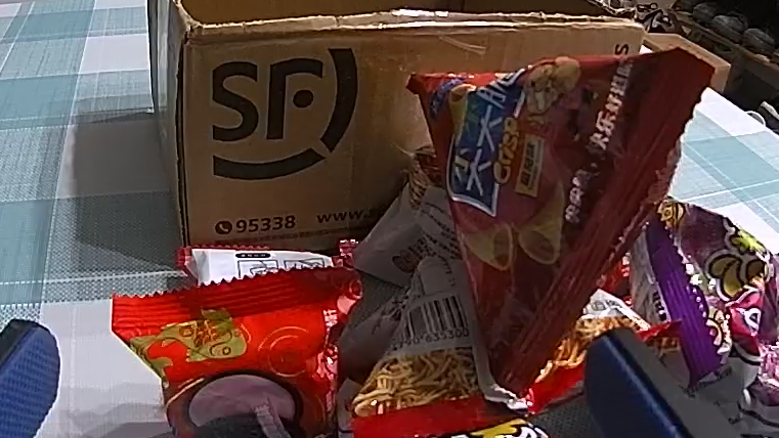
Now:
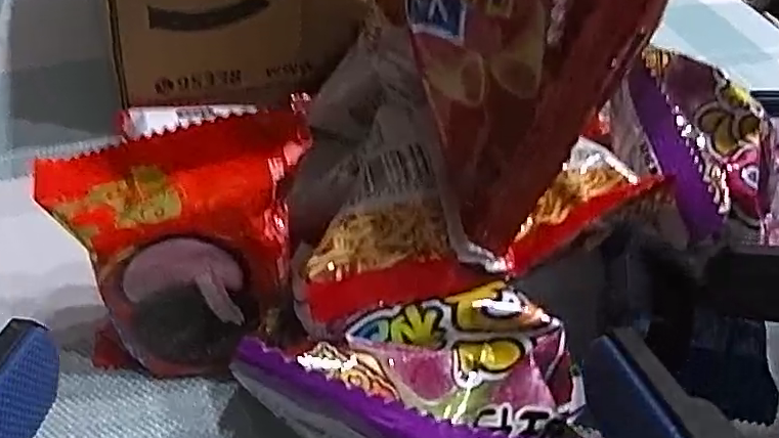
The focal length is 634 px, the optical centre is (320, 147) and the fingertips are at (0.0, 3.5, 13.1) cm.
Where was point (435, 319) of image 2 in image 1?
out of view
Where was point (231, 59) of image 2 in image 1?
[287, 206]
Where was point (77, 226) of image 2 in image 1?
[151, 358]
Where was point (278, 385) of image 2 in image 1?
out of view
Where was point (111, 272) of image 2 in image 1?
[179, 399]
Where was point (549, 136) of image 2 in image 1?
[566, 294]
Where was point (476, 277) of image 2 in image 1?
[499, 415]
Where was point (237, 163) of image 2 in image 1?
[297, 312]
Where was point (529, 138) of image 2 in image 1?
[549, 297]
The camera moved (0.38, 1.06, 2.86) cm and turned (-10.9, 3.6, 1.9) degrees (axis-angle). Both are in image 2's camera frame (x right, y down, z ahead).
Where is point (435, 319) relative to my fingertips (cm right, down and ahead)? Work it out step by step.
In image 1: out of view, so can't triangulate
Estimated depth ≈ 14.5 cm
Right of the camera ≈ 2.8 cm
Down from the camera ≈ 4.1 cm
From the fingertips = (right, down, depth) - fingertips = (2.8, 4.1, 14.5) - (0.0, 3.5, 13.1) = (2.8, 0.6, 1.4) cm
Between the fingers? maybe
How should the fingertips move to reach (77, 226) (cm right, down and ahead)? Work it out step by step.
In image 1: (151, 358)
Lens distortion: noticeable, but triangulation still works here
With the camera's turn undone = (151, 358) rotated by (10.9, -3.6, -1.9) degrees = (121, 239)
Shift in x = 121 - 77 = 44 px
Pixels from centre = 121 - 320 = -199 px
Depth = (focal length × move right - pixels from centre × move ahead) / shift = (634 × 0.38 - (-199) × 2.86) / 44 = (240.92 - (-569.14)) / 44 = 810.06 / 44 = 18.4 cm
Right of the camera ≈ -7.5 cm
Down from the camera ≈ 2.5 cm
From the fingertips = (right, down, depth) - fingertips = (-7.5, 2.5, 18.4) - (0.0, 3.5, 13.1) = (-7.5, -1.0, 5.3) cm
Between the fingers? no
